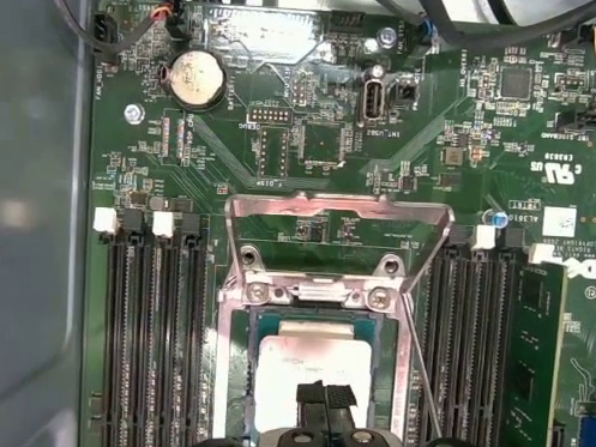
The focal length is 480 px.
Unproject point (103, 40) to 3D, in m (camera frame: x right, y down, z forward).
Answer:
(-0.072, -0.068, 0.173)

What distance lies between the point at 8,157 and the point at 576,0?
8.82 inches

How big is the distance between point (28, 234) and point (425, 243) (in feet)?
0.463

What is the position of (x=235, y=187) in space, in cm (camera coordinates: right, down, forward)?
(-2.4, -1.4, 18.5)

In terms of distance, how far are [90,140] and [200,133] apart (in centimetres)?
4.3

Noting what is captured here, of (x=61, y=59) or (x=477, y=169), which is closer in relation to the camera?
(x=61, y=59)

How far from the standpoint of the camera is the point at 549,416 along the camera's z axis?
158 mm

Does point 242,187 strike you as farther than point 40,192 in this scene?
Yes

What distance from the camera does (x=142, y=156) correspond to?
18.4 cm

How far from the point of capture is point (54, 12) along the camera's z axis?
0.510ft

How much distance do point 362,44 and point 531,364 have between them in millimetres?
135

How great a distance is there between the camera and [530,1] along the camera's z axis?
198 millimetres

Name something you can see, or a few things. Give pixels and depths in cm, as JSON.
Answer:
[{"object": "cpu", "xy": [311, 351], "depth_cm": 18.1}, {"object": "motherboard socket", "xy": [236, 367], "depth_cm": 18.6}]

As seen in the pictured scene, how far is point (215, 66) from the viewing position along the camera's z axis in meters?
0.177

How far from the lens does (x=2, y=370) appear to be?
13.9 cm

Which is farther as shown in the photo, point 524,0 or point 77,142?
point 524,0

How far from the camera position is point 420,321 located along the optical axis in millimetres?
188

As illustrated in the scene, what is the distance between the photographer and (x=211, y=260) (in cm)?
18.6
